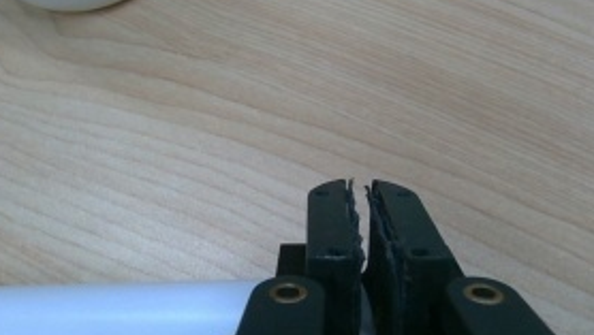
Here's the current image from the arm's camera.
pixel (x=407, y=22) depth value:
183 millimetres
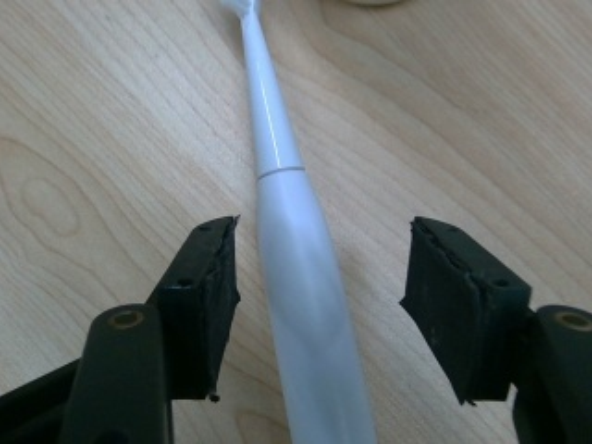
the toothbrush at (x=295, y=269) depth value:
98 millimetres
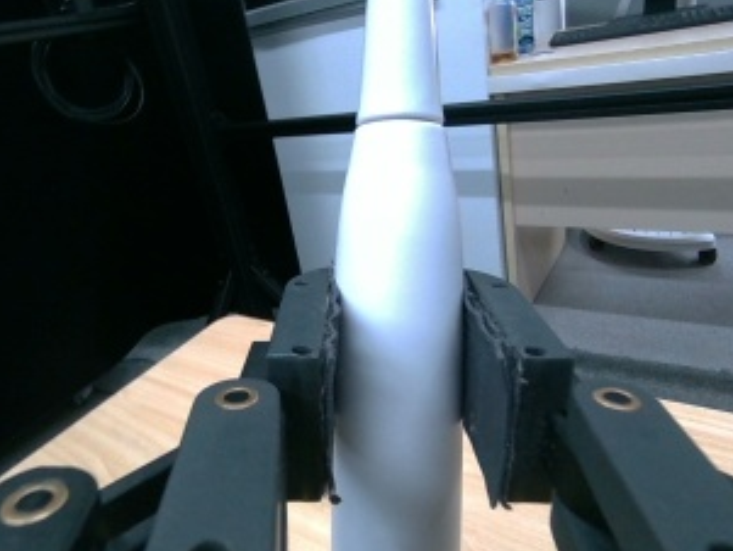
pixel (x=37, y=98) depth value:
1165 millimetres
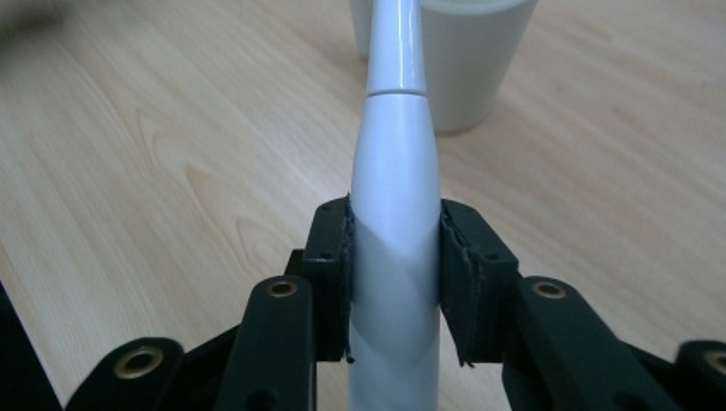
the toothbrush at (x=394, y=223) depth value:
88 millimetres
